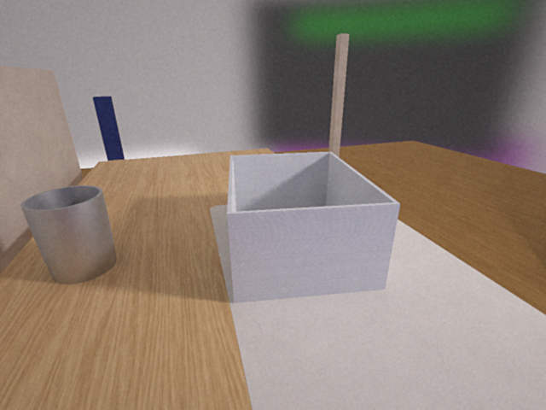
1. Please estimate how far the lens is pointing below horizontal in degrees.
around 23°
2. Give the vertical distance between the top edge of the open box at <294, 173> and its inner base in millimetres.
around 122 millimetres
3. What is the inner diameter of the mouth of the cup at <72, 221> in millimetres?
around 87 millimetres
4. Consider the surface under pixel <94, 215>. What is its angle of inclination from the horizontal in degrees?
around 89°
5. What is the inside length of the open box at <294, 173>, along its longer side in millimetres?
around 261 millimetres
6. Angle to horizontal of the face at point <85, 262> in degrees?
around 87°
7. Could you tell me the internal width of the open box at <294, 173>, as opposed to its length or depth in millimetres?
around 194 millimetres
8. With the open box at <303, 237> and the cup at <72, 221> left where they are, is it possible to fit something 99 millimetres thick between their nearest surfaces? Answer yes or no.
yes
